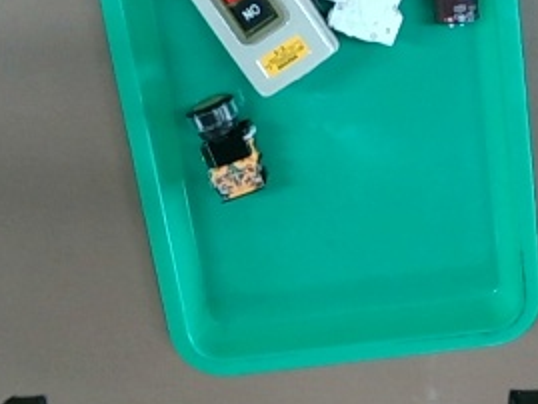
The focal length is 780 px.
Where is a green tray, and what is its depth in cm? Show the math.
Location: (321, 115)
Endpoints: (129, 144), (526, 94)
Size in the image = sqrt((526 - 129)^2 + (144 - 94)^2) = 400 px
Actual size ≈ 26.6 cm
Distance = focal length * actual size / size in the image = 780 * 26.6 / 400 = 51.9 cm
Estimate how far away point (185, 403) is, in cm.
59.3
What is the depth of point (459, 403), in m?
0.586
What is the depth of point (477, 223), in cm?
55.1
